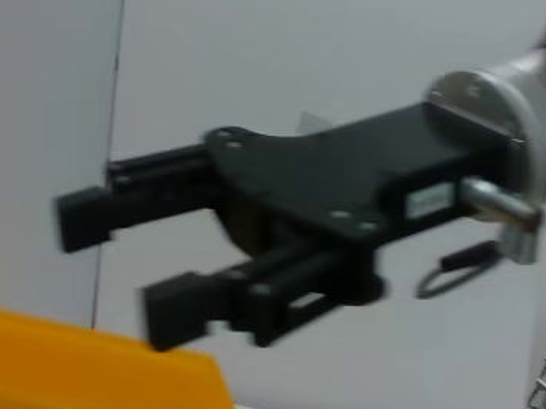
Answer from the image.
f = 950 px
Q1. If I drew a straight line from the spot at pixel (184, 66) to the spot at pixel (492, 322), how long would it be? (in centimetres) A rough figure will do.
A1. 35 cm

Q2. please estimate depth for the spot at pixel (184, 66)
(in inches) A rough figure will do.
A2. 35 in

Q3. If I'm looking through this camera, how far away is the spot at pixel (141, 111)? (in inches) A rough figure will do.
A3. 35 in

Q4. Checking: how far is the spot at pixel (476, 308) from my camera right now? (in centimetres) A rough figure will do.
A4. 84 cm

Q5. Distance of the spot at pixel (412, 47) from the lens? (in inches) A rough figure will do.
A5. 33 in

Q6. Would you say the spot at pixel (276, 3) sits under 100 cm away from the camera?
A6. yep

